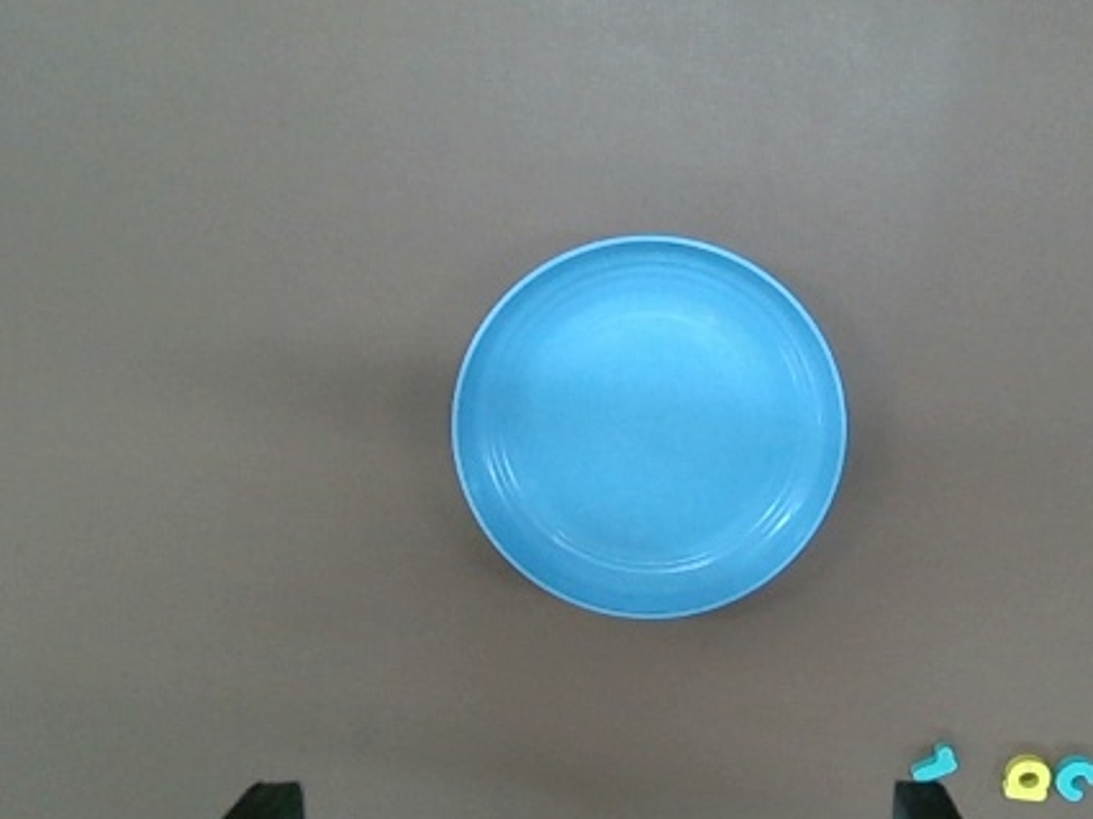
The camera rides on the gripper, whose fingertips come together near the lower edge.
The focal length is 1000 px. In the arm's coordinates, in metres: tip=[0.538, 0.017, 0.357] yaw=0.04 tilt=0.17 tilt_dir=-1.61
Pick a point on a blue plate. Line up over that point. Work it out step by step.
Blue plate: pixel (647, 409)
Going straight down, the gripper lands at: (652, 372)
Offset right in the picture ≈ -0.003 m
Offset up in the picture ≈ -0.020 m
Picture right, in the arm's axes = (cos(yaw), sin(yaw)) = (cos(0.04), sin(0.04)) = (0.999, 0.040)
Picture up, in the arm's axes = (-sin(yaw), cos(yaw)) = (-0.040, 0.999)
Move = offset right · picture right + offset up · picture up = -0.003 · (0.999, 0.040) + (-0.020) · (-0.040, 0.999) = (-0.002, -0.020) m
Target = tip + move = (0.538, 0.017) + (-0.002, -0.020) = (0.536, -0.003) m
Length of the move = √((-0.002)² + (-0.020)²) = 0.02010 m
Lined up already (within 0.02 m)? 0.02010 ≥ 0.02, so no
